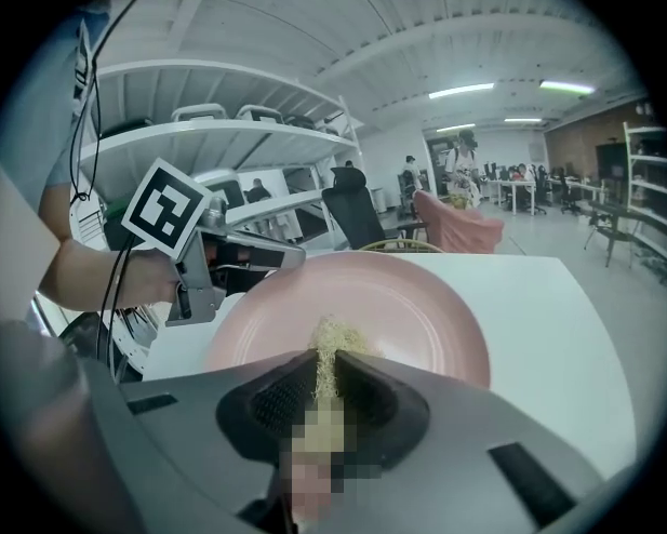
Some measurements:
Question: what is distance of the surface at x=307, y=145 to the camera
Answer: 108.8 centimeters

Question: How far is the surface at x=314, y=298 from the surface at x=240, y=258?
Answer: 10.5 centimeters

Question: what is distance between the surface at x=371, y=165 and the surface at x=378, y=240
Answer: 430.8 centimeters

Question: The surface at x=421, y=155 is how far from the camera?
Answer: 383.9 centimeters

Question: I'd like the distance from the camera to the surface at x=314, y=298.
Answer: 21.5 centimeters

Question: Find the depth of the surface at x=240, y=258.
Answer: 15.9 centimeters

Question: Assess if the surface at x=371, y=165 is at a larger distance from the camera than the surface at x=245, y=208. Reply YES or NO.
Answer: YES

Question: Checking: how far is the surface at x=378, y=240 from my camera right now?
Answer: 118.7 centimeters

